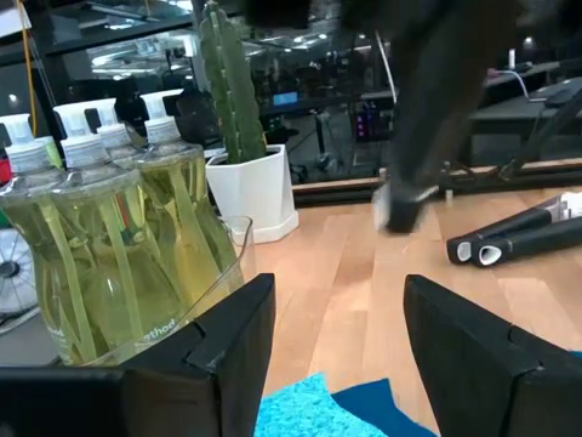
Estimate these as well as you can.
For this image, is the camera closer to point (190, 199) or not, when compared with point (79, 378)?
no
Please tell me whether point (382, 356) or point (525, 361) is farther from the camera. Tell me briefly.
Point (382, 356) sits farther back.
Report the depth value at point (469, 181). Tell me briefly.
72.2 centimetres, roughly.
Is it the case that point (238, 74) is closer to the camera than point (380, 334)?
no
Judging from the image, how far is point (238, 74) from point (525, 361)? Tell me briefly.
Just about 62.5 centimetres.
